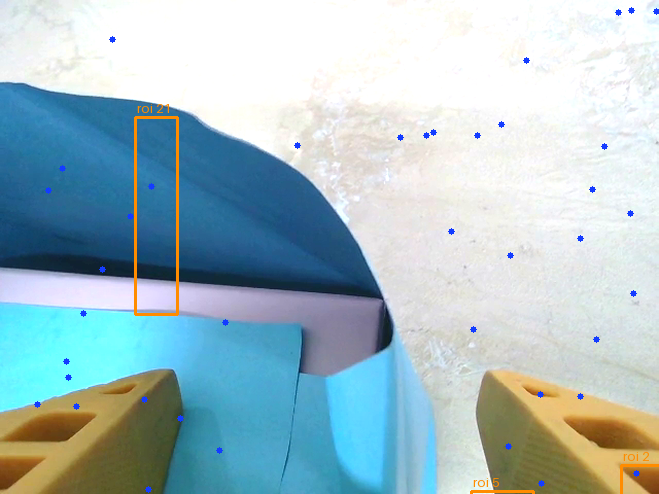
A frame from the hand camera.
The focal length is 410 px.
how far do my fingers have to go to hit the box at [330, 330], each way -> 0 millimetres to the left / 3 millimetres up / 18 millimetres forward
